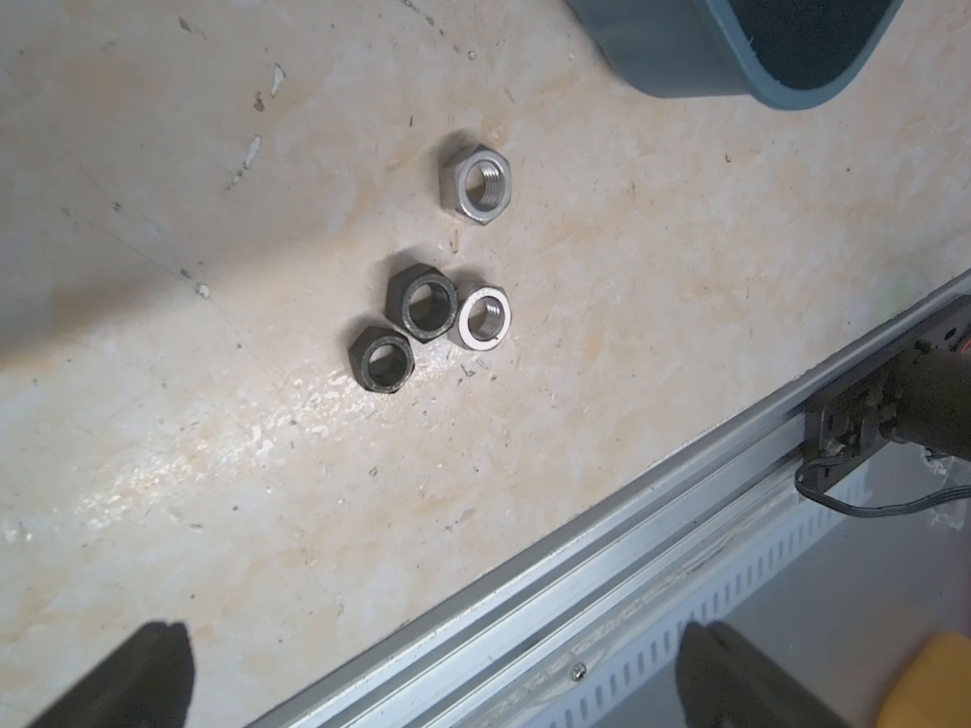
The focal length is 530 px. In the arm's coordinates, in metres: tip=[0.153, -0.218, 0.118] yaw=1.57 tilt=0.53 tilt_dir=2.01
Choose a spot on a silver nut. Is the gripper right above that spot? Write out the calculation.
Silver nut: at (475, 178)
Where the gripper would land: (277, 418)
Offset right in the picture ~ 0.078 m
Offset up in the picture ~ 0.076 m
Picture right, in the arm's axes = (cos(yaw), sin(yaw)) = (cos(1.57), sin(1.57)) = (0.001, 1.000)
Picture up, in the arm's axes = (-sin(yaw), cos(yaw)) = (-1.000, 0.001)
Move = offset right * picture right + offset up * picture up = 0.078 * (0.001, 1.000) + 0.076 * (-1.000, 0.001) = (-0.076, 0.078) m
New position = tip + move = (0.153, -0.218) + (-0.076, 0.078) = (0.077, -0.140) m
Length of the move = sqrt((-0.076)**2 + 0.078**2) = 0.109 m
Lined up (within 0.02 m)? 0.109 >= 0.02, so no
